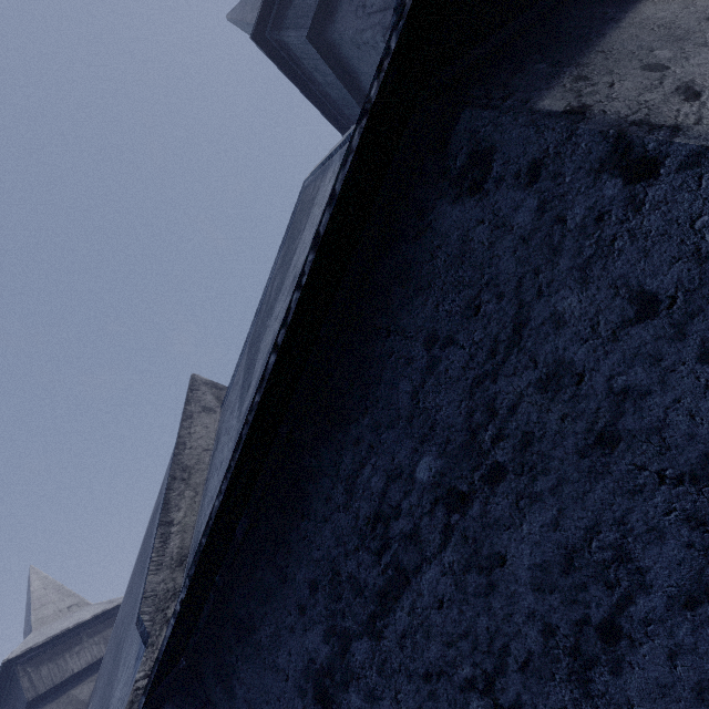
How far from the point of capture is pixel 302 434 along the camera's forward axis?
3111 mm

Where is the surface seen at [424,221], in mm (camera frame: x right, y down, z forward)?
(507, -963, 2557)

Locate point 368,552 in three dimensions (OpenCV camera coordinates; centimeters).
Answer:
(11, 154, 276)

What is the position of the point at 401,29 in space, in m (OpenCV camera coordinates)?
(0.25, -1.75, 1.91)

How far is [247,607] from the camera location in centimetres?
344

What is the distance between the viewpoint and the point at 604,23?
2.91 meters

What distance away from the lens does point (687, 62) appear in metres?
2.32

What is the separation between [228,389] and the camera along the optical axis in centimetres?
902

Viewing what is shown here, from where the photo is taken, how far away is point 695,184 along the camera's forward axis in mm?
1808

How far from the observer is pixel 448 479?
244 cm

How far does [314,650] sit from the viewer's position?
119 inches

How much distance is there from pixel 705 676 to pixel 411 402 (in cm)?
200

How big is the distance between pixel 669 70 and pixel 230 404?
274 inches

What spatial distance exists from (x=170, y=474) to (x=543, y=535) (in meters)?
6.26

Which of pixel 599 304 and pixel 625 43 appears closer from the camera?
pixel 599 304

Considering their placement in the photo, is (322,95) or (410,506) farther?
(322,95)

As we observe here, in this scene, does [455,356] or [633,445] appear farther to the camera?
[455,356]

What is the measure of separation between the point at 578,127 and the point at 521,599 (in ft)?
9.38

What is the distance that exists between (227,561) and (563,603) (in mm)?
3002

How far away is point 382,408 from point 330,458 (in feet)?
2.17

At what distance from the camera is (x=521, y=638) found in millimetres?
2193

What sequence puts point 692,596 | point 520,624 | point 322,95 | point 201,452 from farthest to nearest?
point 322,95 > point 201,452 > point 520,624 > point 692,596

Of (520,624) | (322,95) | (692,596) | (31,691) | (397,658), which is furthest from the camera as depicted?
(31,691)
